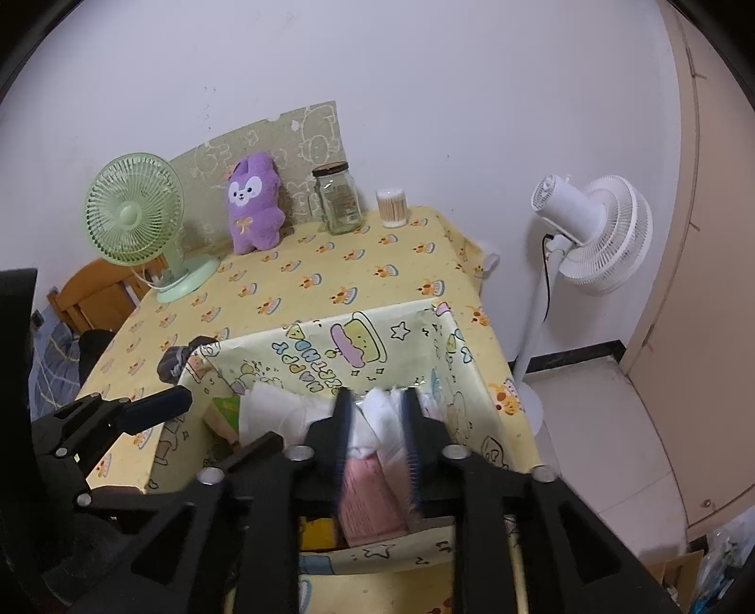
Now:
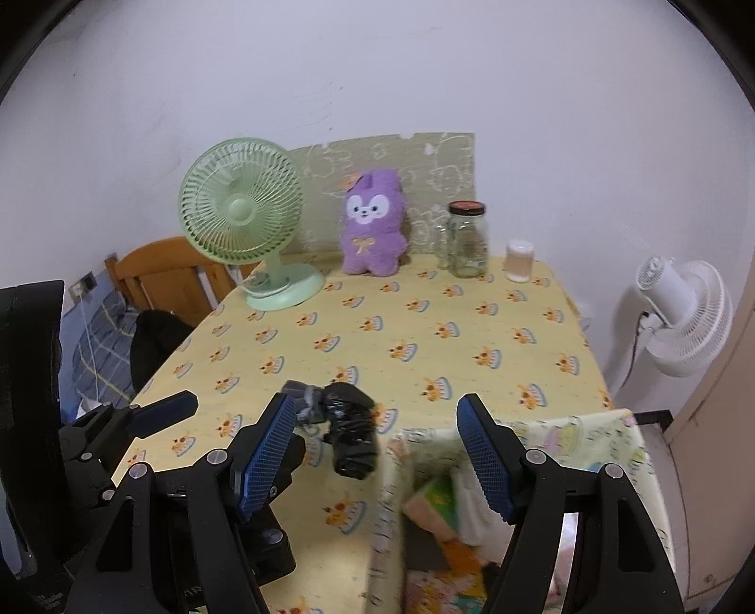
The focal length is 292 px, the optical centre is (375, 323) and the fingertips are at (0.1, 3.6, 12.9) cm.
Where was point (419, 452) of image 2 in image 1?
[220, 367]
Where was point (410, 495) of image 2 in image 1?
[209, 406]
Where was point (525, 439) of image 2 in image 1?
[307, 342]
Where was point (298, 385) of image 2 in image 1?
[174, 348]
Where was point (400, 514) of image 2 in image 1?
[202, 424]
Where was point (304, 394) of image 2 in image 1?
[176, 353]
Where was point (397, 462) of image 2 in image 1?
[193, 374]
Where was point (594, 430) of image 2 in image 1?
[397, 327]
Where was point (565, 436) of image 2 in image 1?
[356, 335]
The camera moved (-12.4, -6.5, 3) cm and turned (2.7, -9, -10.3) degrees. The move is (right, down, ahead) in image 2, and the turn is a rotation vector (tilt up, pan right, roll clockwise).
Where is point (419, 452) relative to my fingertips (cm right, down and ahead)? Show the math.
In image 1: (220, 367)
Lens distortion: too large to triangulate
Depth by eye: about 18.8 cm
Right of the camera: about 3.1 cm
Down from the camera: about 9.0 cm
Offset = (right, down, depth) - fingertips = (3.1, 9.0, 18.8) - (0.1, 3.6, 12.9) = (3.0, 5.4, 5.9) cm
Between the fingers? no
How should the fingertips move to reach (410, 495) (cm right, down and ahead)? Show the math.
In image 1: (209, 406)
Lens distortion: too large to triangulate
Depth by eye: about 17.7 cm
Right of the camera: about 2.5 cm
Down from the camera: about 12.0 cm
Offset = (right, down, depth) - fingertips = (2.5, 12.0, 17.7) - (0.1, 3.6, 12.9) = (2.4, 8.4, 4.8) cm
Between the fingers? no
